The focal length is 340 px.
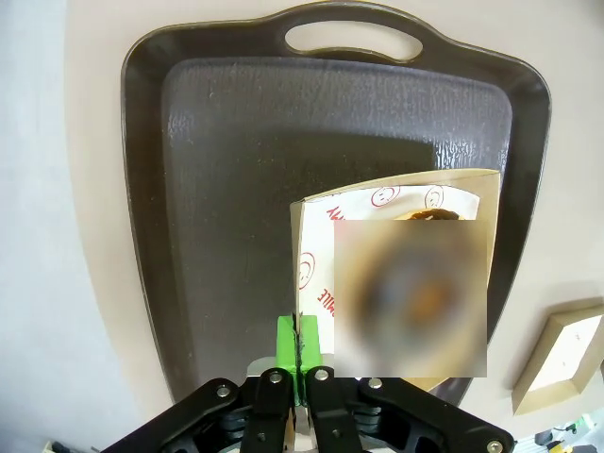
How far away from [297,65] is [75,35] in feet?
0.56

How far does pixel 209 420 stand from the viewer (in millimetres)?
85

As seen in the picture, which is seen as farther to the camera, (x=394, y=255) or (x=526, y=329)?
(x=526, y=329)

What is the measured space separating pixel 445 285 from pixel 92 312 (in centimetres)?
163.3

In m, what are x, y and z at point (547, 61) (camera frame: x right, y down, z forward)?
(0.193, -0.132, 0.193)

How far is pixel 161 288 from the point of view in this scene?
0.821ft

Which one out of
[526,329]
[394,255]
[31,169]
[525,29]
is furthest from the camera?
[31,169]

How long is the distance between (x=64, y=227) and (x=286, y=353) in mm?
1448

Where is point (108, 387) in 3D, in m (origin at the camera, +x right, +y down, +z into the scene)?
(-1.092, 0.886, 1.575)

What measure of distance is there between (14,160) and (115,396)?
4.520 ft

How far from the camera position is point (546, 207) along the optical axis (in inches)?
9.46

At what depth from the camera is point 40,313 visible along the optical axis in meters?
1.38

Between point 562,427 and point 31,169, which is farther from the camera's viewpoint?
point 31,169

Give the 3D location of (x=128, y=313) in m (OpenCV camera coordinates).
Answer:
(-0.156, 0.075, 0.276)

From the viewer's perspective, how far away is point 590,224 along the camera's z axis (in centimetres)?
24.7

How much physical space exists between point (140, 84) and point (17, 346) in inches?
88.81

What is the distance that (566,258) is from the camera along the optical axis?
0.853 ft

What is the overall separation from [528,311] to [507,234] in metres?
0.12

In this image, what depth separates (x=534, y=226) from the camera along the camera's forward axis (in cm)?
24.7

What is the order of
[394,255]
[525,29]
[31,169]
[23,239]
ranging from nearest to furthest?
[394,255], [525,29], [31,169], [23,239]

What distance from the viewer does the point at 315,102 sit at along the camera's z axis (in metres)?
0.21

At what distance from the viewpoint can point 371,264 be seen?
149 mm

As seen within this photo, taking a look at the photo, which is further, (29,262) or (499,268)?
(29,262)
